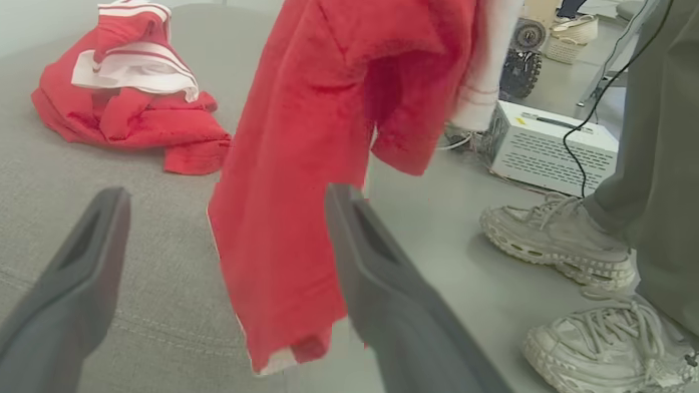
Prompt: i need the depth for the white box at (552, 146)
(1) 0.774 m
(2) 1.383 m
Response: 2

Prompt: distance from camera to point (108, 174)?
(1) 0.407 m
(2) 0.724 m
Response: 1

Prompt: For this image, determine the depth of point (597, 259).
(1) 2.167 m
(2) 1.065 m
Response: 2

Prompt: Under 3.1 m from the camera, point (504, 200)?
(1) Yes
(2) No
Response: 1

